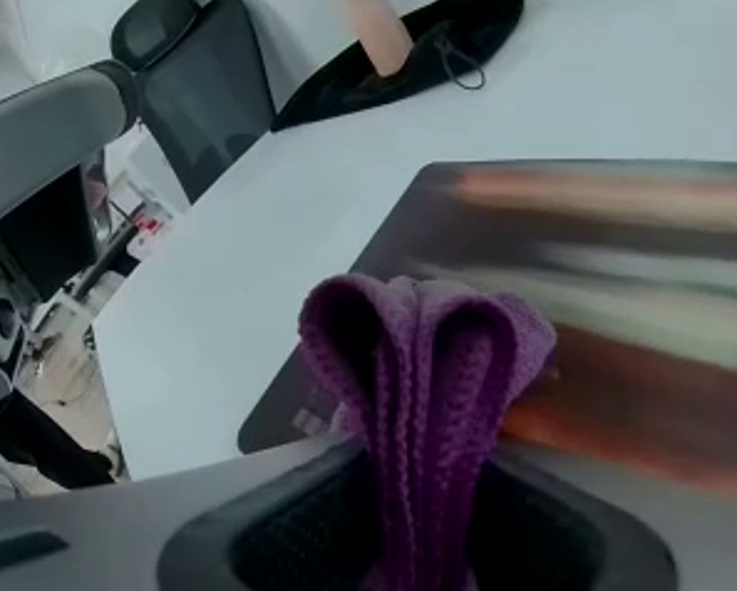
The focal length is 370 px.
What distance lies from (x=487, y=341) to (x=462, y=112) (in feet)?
0.79

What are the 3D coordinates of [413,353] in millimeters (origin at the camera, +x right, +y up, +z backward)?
(11, -15, -94)

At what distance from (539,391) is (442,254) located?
8.8cm

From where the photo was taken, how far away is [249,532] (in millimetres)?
65

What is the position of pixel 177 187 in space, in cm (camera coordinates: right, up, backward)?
(-75.1, 39.8, -137.6)

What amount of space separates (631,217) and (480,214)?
0.08 meters

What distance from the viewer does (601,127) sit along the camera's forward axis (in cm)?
17.9

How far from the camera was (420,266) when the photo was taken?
0.19 meters

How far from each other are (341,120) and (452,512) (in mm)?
414

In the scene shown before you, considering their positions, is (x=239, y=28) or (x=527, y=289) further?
(x=239, y=28)

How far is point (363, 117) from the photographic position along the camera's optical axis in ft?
1.23

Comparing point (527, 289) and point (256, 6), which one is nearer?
point (527, 289)

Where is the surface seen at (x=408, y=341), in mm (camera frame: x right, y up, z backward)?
(10, -12, -94)

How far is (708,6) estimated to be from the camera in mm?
184

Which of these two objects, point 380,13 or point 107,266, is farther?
point 107,266

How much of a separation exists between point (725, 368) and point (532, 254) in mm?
91

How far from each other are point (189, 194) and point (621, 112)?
3.660ft

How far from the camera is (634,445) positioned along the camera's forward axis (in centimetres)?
9.6

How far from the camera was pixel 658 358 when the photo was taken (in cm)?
10.4

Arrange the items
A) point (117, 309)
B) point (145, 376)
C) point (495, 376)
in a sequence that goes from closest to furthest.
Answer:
point (495, 376), point (145, 376), point (117, 309)

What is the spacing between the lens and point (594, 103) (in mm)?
195

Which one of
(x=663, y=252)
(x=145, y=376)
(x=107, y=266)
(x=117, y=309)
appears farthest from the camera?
(x=107, y=266)

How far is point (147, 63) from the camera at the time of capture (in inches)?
31.12
